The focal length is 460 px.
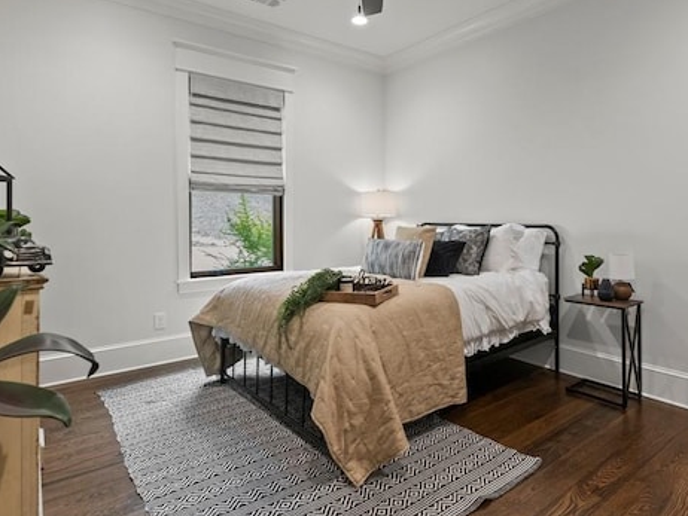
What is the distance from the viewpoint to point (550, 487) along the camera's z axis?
6.78 ft

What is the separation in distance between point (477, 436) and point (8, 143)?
3.59 meters

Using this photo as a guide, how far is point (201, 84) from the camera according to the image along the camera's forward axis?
13.2 ft

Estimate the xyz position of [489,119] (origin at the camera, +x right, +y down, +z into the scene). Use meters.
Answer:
(1.33, -1.27, 3.98)

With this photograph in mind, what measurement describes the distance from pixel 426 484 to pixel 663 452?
1274mm

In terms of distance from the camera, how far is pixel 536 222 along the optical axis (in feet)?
11.9

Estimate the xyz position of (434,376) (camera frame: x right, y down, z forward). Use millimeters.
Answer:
(499, 640, 2514)

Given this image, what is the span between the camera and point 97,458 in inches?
99.0

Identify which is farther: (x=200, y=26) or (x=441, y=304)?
(x=200, y=26)

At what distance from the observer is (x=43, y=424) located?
2929mm

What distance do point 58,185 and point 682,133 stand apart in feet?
14.1

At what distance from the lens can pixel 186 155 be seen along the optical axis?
399 cm

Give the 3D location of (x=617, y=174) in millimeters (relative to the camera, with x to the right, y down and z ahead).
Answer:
(1961, -599, 3061)

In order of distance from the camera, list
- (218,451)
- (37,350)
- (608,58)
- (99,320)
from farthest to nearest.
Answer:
1. (99,320)
2. (608,58)
3. (218,451)
4. (37,350)

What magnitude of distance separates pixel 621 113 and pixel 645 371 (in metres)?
1.79

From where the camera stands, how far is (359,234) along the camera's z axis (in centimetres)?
515

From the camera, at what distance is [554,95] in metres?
3.42

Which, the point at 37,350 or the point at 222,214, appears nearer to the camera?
the point at 37,350

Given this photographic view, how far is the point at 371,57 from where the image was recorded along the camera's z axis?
4.89 metres

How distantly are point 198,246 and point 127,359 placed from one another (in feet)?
3.48

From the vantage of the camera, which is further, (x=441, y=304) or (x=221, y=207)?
(x=221, y=207)

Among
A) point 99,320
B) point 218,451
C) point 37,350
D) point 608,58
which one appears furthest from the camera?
point 99,320

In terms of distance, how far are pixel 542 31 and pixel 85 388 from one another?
4369 mm
